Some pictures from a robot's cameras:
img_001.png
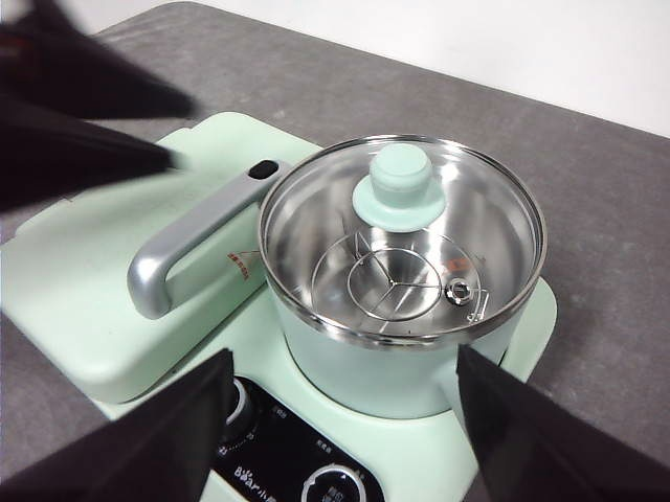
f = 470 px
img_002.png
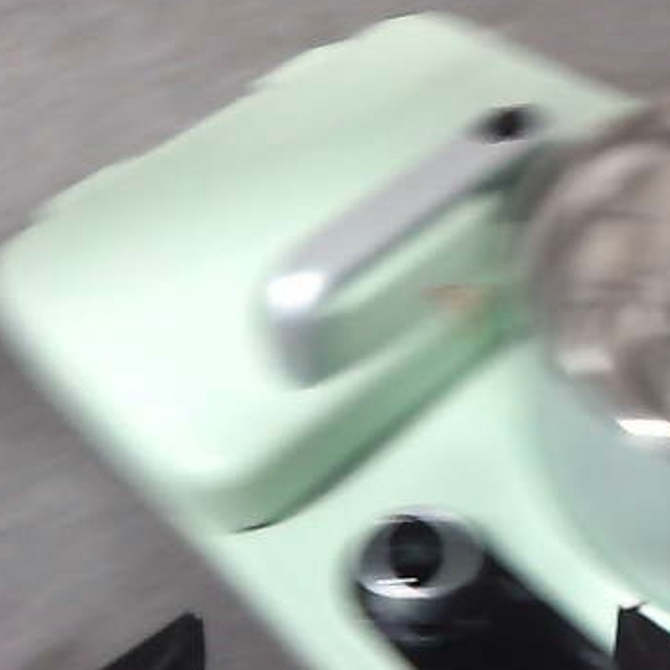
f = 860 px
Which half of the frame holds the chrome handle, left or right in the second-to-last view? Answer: Left
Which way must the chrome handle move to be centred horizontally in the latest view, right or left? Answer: Left
